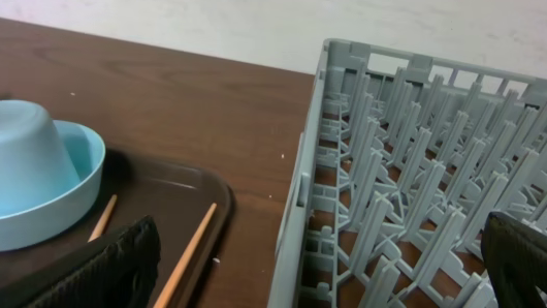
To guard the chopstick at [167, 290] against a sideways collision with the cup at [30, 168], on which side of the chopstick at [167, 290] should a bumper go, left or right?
left
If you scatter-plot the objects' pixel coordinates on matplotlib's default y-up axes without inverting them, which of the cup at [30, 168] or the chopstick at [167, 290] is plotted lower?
the cup
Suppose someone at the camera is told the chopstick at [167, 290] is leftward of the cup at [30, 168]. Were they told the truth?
no
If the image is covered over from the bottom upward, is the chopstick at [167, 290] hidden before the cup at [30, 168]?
yes
